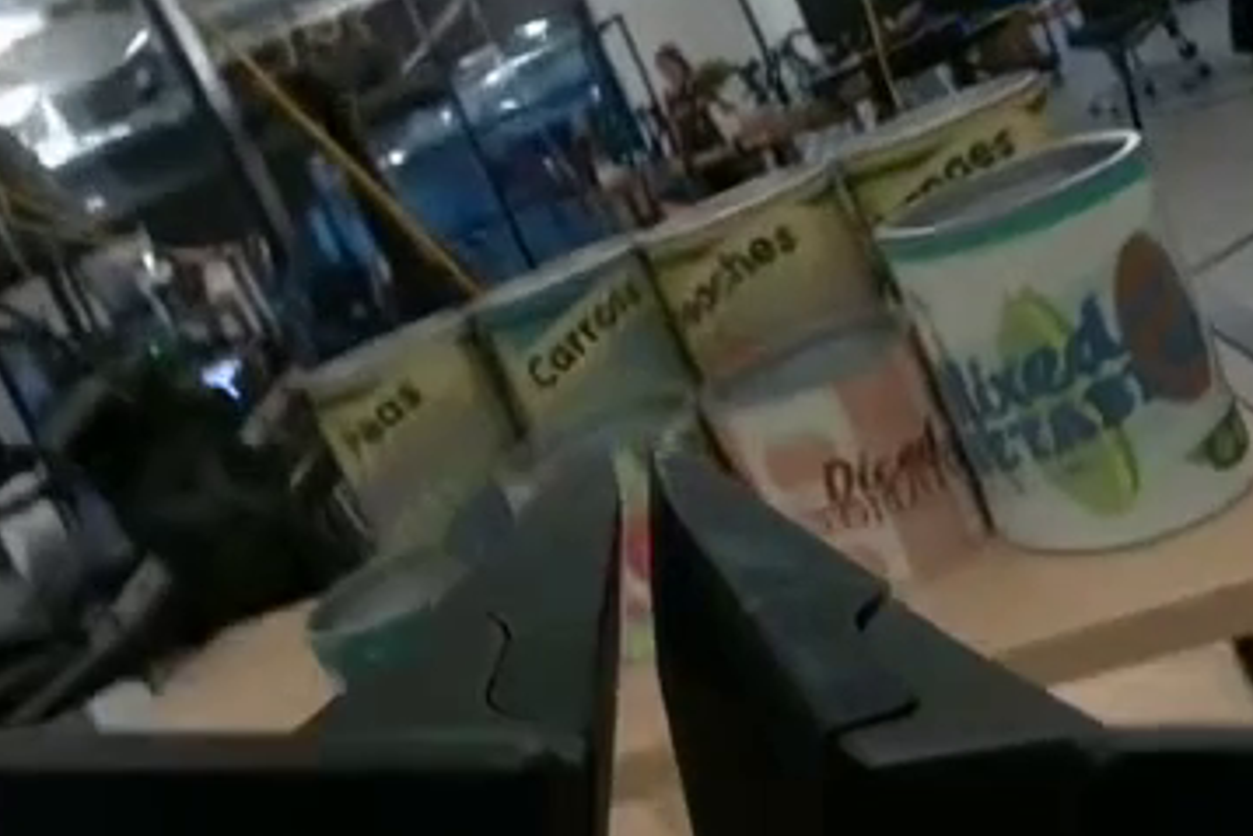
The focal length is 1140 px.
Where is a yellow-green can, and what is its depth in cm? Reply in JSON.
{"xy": [764, 274], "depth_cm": 34.9}
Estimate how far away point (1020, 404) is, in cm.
25.9
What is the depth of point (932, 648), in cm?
6.7
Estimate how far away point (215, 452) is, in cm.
58.2
